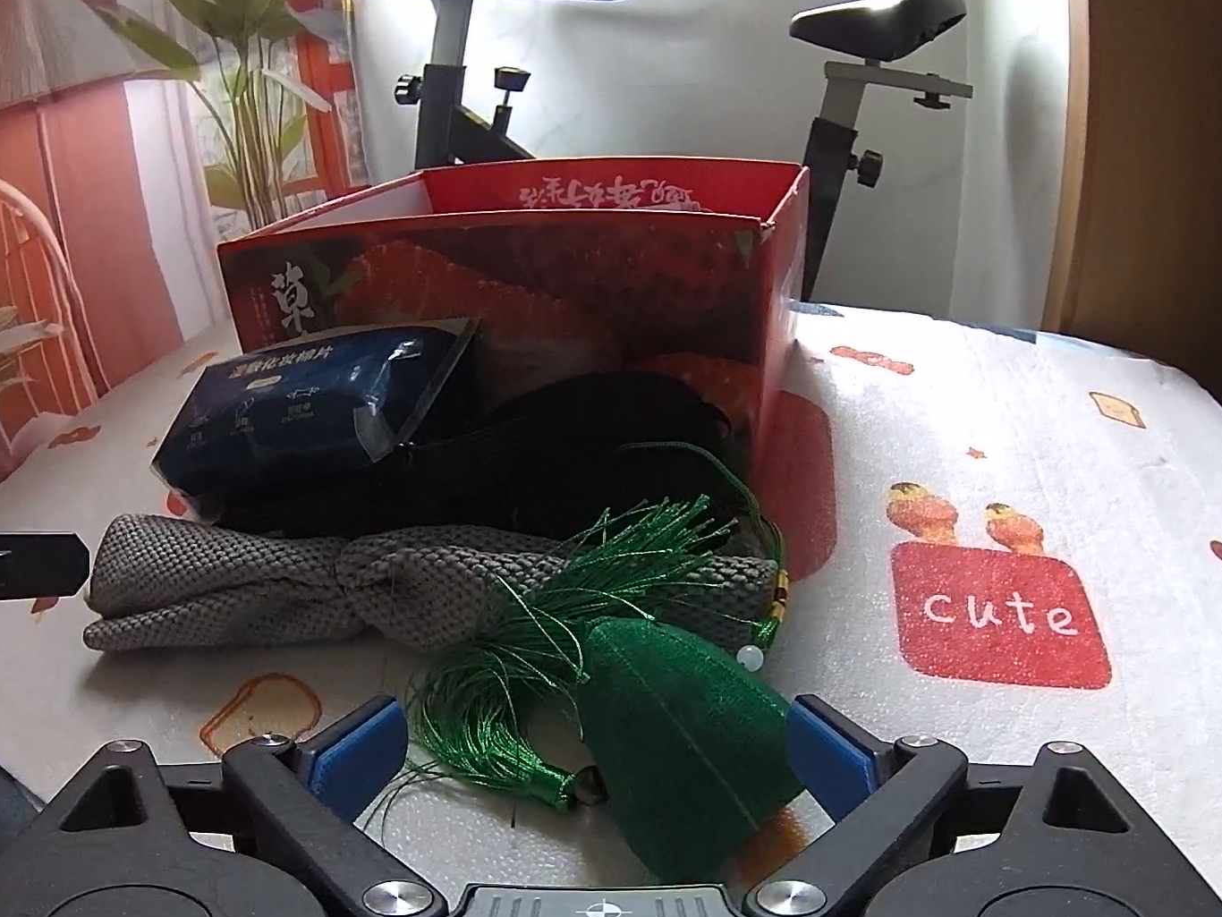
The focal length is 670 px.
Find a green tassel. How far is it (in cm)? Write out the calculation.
Position in the image: (470, 709)
Endpoints: (472, 781), (622, 515)
Size in pixels = sqrt((622 - 472)^2 + (781 - 515)^2) = 305 px
Actual size: about 9.8 cm
Depth = focal length * actual size / size in pixels = 670 * 9.8 / 305 = 21.5 cm
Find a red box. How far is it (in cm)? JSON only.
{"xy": [584, 265], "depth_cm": 25.1}
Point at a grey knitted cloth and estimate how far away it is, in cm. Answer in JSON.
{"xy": [167, 581], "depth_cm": 23.2}
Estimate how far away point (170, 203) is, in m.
0.531
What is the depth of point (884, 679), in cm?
21.4
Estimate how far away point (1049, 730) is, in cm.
18.6
